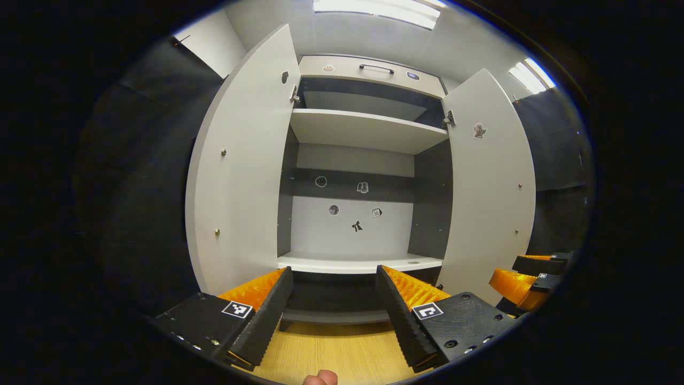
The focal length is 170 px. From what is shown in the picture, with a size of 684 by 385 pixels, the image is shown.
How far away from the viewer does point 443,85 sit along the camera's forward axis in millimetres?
375

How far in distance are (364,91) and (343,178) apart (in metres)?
0.355

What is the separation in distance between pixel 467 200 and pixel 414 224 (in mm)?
311

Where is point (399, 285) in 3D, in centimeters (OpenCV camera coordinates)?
(4.3, 7.5, 10.3)

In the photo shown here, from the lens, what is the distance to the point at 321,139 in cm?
57.1

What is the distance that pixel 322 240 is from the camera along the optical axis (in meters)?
0.613

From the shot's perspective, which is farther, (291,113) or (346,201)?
(346,201)

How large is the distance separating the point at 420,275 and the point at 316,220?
1.404 feet

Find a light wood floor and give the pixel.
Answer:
[331,347]

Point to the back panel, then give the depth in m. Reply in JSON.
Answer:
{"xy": [352, 214], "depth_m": 0.630}

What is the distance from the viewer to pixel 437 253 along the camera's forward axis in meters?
0.431

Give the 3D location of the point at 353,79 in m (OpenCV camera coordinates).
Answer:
(0.035, -0.357, 0.367)

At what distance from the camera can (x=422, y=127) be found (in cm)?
38.4

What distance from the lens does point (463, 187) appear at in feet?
1.140

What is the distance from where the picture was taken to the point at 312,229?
24.01 inches

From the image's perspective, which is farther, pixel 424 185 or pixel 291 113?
pixel 424 185

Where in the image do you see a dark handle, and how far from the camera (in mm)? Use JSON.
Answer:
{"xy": [377, 68], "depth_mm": 355}

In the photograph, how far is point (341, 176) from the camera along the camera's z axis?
62.7 cm

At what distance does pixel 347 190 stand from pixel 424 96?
1.525ft

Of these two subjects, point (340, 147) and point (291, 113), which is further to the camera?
point (340, 147)
